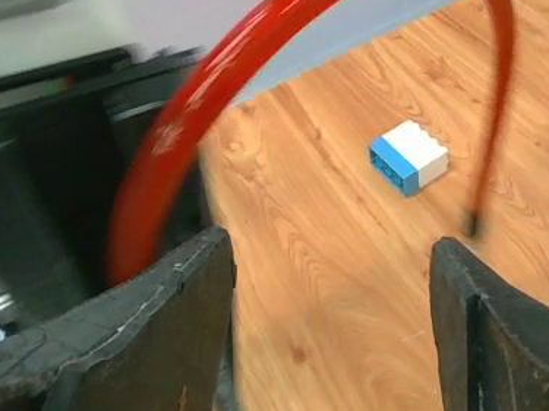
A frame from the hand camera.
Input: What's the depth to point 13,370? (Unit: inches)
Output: Depth: 2.9 in.
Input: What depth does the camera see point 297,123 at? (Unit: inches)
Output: Around 29.7 in.
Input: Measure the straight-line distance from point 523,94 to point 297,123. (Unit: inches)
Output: Straight line: 10.6 in.
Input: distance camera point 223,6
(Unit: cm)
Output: Its depth is about 77.1 cm.
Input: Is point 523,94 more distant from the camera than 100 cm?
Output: no
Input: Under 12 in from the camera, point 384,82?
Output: no
